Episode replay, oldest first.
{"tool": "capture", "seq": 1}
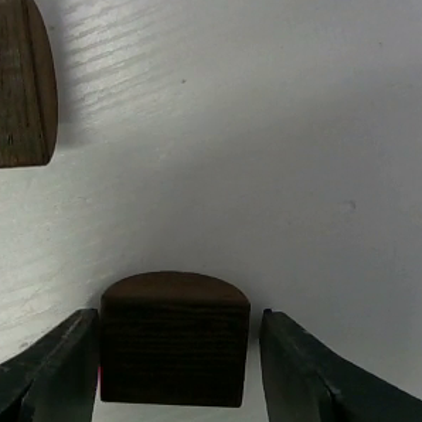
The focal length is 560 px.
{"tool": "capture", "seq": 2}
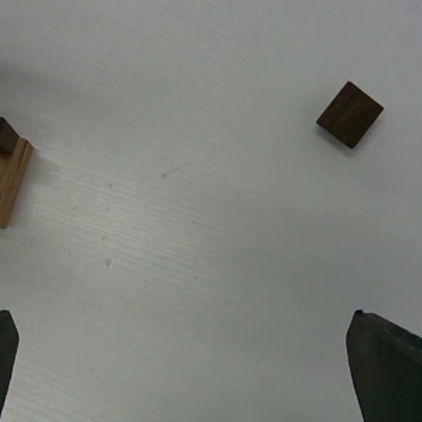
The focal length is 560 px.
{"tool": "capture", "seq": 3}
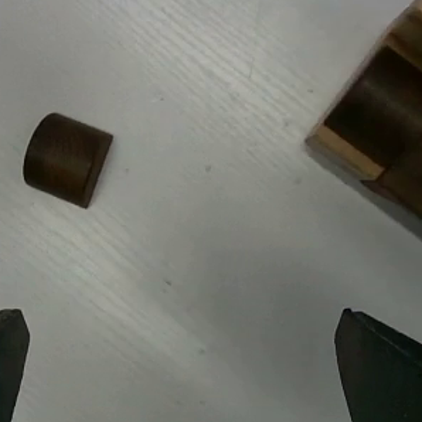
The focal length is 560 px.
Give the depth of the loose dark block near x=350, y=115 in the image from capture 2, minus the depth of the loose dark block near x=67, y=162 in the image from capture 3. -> 0.121 meters
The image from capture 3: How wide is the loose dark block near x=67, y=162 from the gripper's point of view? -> approximately 0.032 meters
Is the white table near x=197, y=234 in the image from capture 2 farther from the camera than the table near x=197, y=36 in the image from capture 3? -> yes
